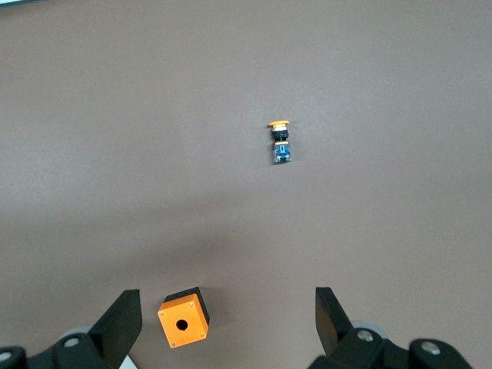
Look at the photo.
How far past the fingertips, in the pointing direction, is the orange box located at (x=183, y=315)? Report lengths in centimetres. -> 37
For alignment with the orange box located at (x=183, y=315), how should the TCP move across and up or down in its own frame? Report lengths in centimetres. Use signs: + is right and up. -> (-11, -23)
